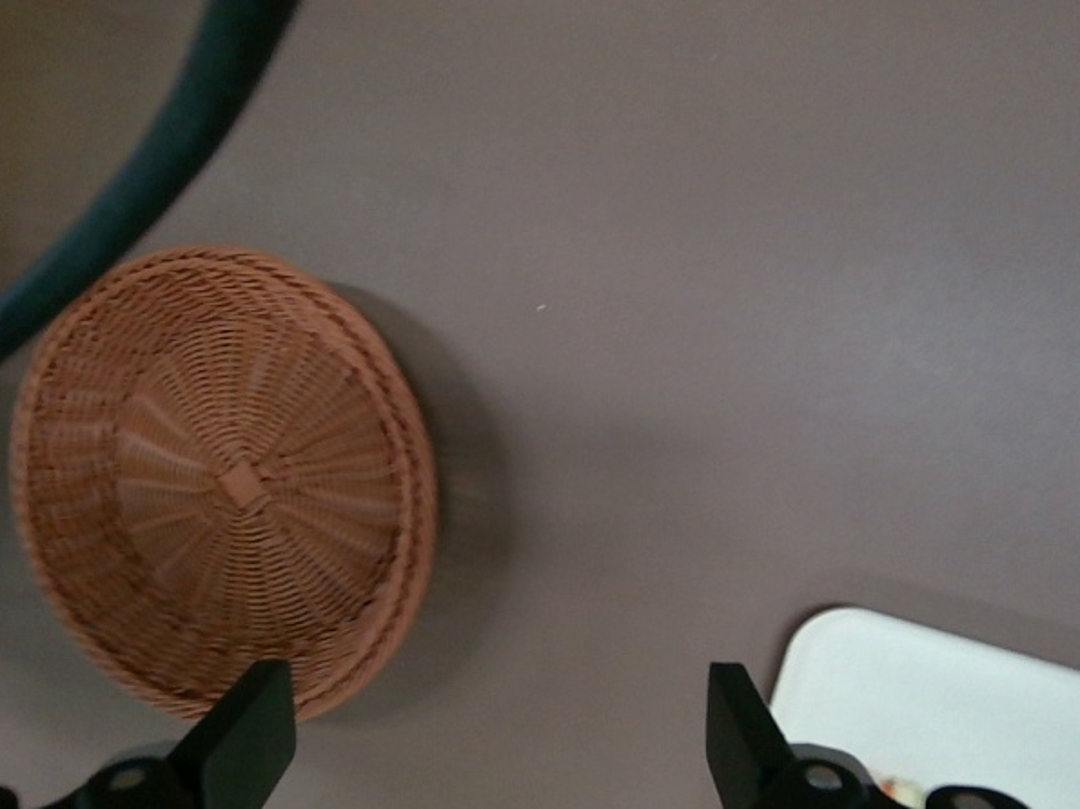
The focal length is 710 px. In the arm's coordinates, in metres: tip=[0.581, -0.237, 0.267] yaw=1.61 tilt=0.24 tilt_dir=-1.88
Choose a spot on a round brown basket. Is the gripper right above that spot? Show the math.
Round brown basket: pixel (224, 481)
Spot straight below the gripper: (634, 495)
Error right in the image ≈ -0.265 m
Error up in the image ≈ 0.004 m
Image right, in the arm's axes = (cos(yaw), sin(yaw)) = (cos(1.61), sin(1.61)) = (-0.039, 0.999)
Image up, in the arm's axes = (-sin(yaw), cos(yaw)) = (-0.999, -0.039)
Move = error right × image right + error up × image up = -0.265 × (-0.039, 0.999) + 0.004 × (-0.999, -0.039) = (0.006, -0.265) m
Goal = tip + move = (0.581, -0.237) + (0.006, -0.265) = (0.587, -0.502) m
Distance to move = √(0.006² + (-0.265)²) = 0.265 m
Lined up (within 0.02 m)? 0.265 ≥ 0.02, so no
